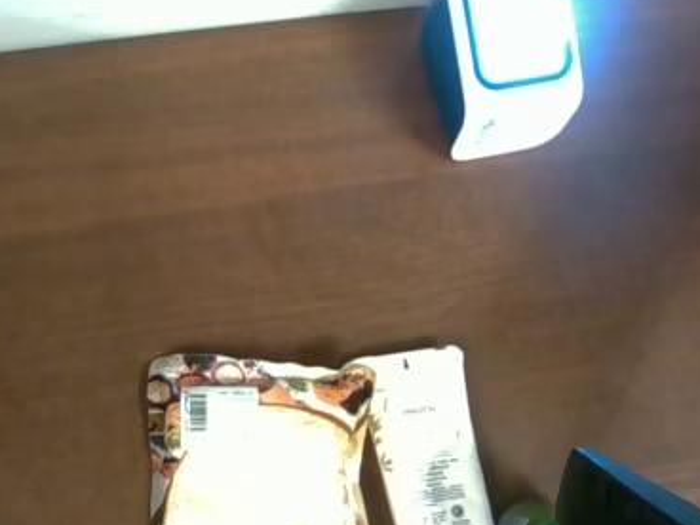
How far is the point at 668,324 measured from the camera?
0.493 m

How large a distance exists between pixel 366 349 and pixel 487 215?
141 mm

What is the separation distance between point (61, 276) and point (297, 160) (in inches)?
7.55

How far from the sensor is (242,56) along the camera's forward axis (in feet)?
1.584

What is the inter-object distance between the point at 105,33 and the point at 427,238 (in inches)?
11.57

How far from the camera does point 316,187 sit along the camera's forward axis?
0.464 metres

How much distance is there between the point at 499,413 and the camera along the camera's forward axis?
445 millimetres

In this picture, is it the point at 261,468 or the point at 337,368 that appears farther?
the point at 337,368

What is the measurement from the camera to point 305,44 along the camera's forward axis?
0.497 meters

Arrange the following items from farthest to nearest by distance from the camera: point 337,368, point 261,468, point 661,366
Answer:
1. point 661,366
2. point 337,368
3. point 261,468

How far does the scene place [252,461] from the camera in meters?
0.377

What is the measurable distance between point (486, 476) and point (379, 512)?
8.6 cm

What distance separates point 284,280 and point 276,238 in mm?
32

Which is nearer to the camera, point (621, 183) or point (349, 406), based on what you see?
point (349, 406)

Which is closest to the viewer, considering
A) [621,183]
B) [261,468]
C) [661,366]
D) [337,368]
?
[261,468]

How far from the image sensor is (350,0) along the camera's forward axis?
50.2cm

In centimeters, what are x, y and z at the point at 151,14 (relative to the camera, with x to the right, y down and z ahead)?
(-15.1, -18.9, 45.4)

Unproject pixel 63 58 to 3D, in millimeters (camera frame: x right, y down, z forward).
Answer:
(-221, -158, 450)

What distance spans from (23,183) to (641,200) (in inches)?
18.54

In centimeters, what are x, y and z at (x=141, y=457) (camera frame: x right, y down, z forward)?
(-13.5, 12.7, 38.5)

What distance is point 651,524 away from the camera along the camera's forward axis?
3.17 inches

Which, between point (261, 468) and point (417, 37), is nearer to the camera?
point (261, 468)

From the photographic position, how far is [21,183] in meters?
0.417
